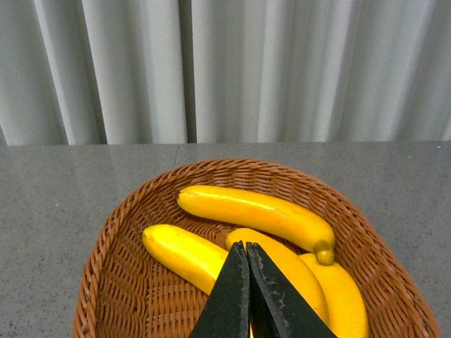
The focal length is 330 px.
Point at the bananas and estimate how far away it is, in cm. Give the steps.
Location: (251, 211)
Opposite edges: (187, 187), (334, 244)
Size in pixels = √((334 − 187)² + (244 − 187)²) = 158 px
Real size ≈ 17.4 cm
Depth = focal length × real size ÷ size in pixels = 330 × 17.4 ÷ 158 = 36.3 cm
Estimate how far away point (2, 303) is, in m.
0.318
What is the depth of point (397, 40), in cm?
55.9
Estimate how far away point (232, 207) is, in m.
0.376
